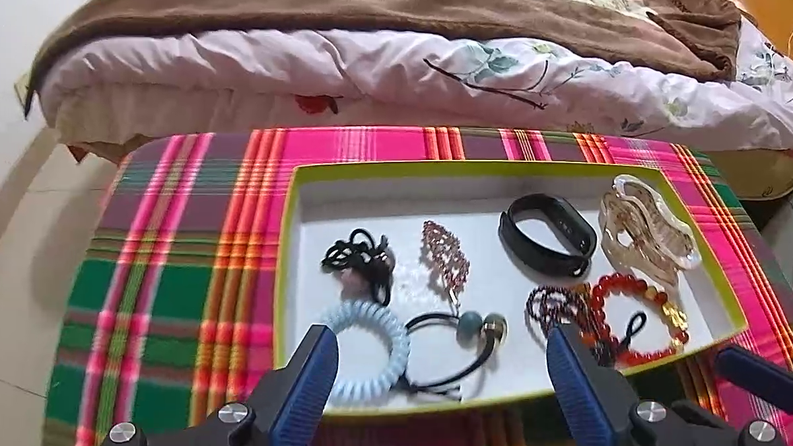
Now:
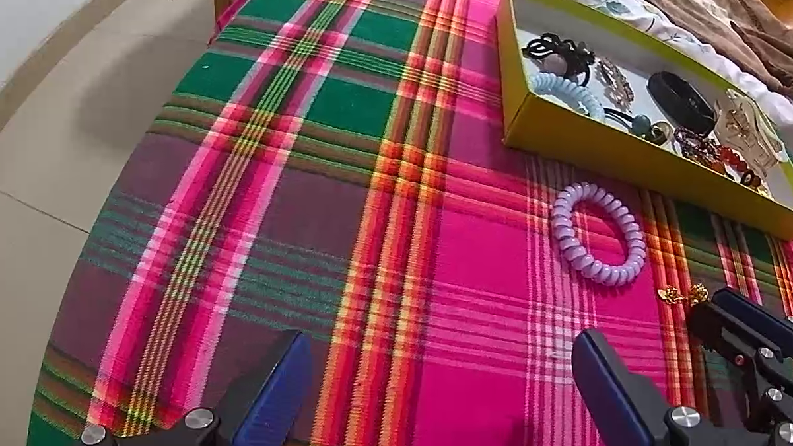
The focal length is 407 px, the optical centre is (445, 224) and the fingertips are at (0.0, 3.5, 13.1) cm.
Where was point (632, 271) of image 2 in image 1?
out of view
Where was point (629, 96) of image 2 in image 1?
[463, 271]
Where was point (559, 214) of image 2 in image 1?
out of view
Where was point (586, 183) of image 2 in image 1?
out of view
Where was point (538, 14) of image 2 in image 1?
[353, 188]
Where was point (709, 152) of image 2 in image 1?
[579, 306]
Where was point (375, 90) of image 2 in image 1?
[175, 390]
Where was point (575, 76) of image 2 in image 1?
[376, 293]
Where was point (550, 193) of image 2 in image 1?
out of view
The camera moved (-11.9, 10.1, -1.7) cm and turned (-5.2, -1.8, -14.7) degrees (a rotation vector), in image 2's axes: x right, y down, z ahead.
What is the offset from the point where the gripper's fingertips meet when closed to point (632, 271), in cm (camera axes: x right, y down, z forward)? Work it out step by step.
In image 1: out of view, so can't triangulate
Estimated depth ~ 17.1 cm
Right of the camera ~ 8.6 cm
Down from the camera ~ 2.2 cm
Offset = (right, down, depth) - fingertips = (8.6, 2.2, 17.1) - (0.0, 3.5, 13.1) = (8.6, -1.3, 4.0) cm
Between the fingers? no
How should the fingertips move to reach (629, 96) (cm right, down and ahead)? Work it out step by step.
In image 1: (463, 271)
Lens distortion: too large to triangulate
Estimated depth ~ 25.6 cm
Right of the camera ~ 13.0 cm
Down from the camera ~ -9.0 cm
Offset = (right, down, depth) - fingertips = (13.0, -9.0, 25.6) - (0.0, 3.5, 13.1) = (13.0, -12.5, 12.5) cm
Between the fingers? no
